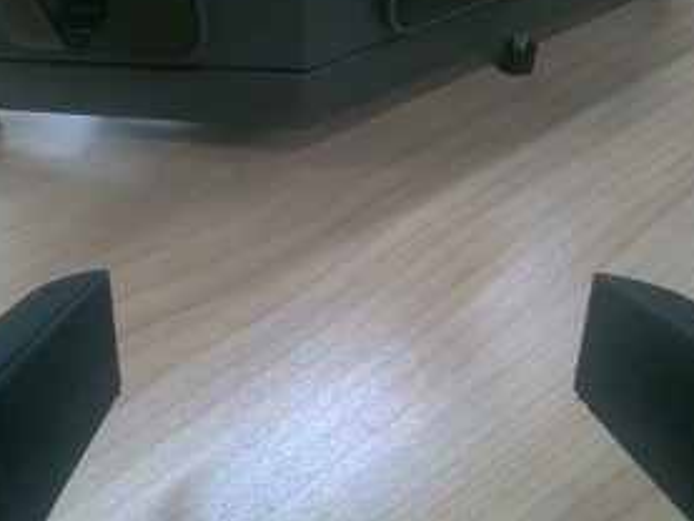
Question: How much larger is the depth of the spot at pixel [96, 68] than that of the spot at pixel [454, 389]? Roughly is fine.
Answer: approximately 2 centimeters

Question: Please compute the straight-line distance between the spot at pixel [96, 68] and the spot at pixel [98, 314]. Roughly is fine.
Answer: approximately 8 centimeters

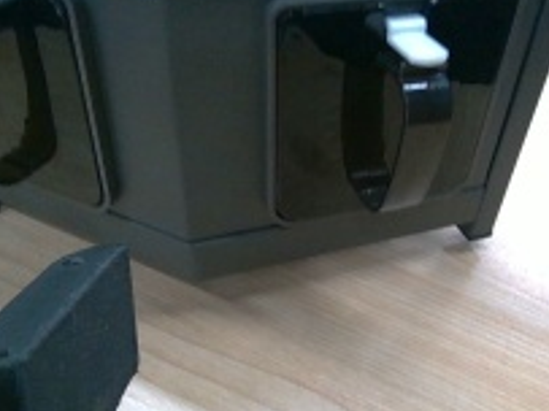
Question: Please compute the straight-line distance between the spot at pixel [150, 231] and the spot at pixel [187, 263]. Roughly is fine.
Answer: approximately 2 centimeters

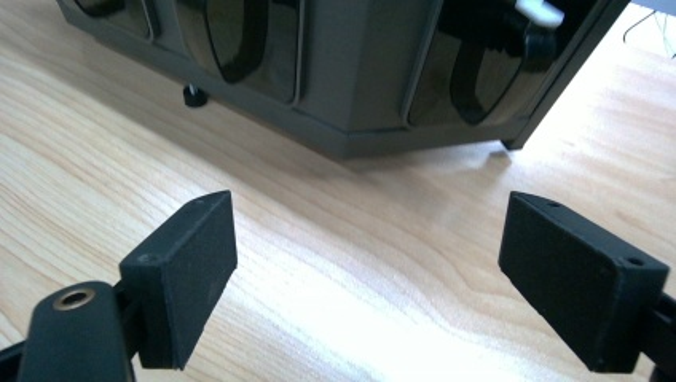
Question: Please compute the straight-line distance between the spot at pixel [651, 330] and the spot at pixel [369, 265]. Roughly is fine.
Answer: approximately 12 centimeters

